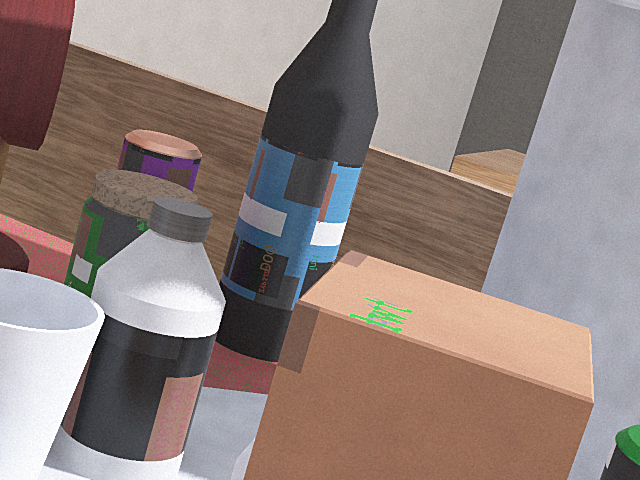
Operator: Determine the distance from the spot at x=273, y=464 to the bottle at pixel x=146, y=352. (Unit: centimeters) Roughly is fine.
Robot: 30
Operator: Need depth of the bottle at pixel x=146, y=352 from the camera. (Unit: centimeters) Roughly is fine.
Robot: 59
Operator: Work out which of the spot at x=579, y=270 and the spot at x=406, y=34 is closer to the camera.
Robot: spot at x=579, y=270
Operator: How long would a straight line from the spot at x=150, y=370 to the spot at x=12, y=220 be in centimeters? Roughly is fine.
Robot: 48
